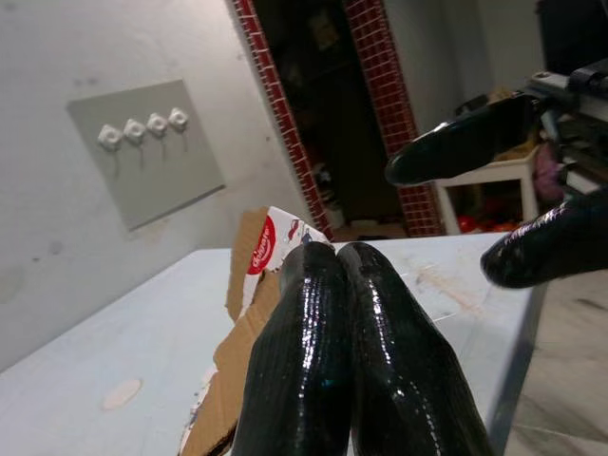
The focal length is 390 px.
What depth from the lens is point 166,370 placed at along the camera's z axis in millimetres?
471

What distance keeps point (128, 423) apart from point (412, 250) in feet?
1.287

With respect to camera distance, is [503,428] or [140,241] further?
[140,241]

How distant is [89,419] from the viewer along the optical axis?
43.4 centimetres

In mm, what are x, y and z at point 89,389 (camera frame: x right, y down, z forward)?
(-278, 209, 499)

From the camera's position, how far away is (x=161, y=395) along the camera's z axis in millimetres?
423

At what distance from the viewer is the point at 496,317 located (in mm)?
341

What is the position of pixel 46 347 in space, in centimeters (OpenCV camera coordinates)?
(-50.4, 23.1, 75.1)

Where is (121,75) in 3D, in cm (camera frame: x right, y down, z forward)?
(-41.4, -34.6, 86.7)

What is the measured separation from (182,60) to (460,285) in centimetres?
88.2

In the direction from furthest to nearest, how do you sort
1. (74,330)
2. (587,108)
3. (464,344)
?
(74,330) > (464,344) > (587,108)

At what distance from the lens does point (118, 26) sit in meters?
0.869

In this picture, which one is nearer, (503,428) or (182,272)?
(503,428)

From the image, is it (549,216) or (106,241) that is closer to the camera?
(549,216)

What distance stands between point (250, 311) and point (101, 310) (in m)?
0.779

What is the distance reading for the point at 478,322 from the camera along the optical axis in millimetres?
344

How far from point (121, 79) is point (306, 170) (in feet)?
1.950

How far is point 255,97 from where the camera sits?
114.6cm

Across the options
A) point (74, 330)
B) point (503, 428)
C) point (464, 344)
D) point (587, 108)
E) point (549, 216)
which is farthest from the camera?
point (74, 330)

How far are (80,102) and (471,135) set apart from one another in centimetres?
86.5

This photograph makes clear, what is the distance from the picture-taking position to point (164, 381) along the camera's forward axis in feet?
1.471

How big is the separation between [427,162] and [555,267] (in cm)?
9.6

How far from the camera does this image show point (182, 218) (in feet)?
3.114
